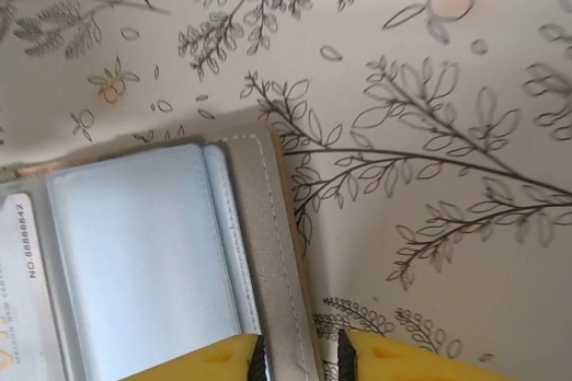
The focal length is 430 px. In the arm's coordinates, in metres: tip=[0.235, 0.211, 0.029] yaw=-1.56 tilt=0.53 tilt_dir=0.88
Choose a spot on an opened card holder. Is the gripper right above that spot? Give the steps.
Opened card holder: at (151, 255)
Where the gripper would land: (329, 321)
Offset right in the picture ≈ -0.050 m
Offset up in the picture ≈ 0.015 m
Picture right, in the arm's axes = (cos(yaw), sin(yaw)) = (cos(-1.56), sin(-1.56)) = (0.011, -1.000)
Picture up, in the arm's axes = (-sin(yaw), cos(yaw)) = (1.000, 0.011)
Move = offset right × picture right + offset up × picture up = -0.050 × (0.011, -1.000) + 0.015 × (1.000, 0.011) = (0.014, 0.050) m
New position = tip + move = (0.235, 0.211) + (0.014, 0.050) = (0.249, 0.261) m
Length of the move = √(0.014² + 0.050²) = 0.052 m
Lined up (within 0.02 m)? 0.052 ≥ 0.02, so no
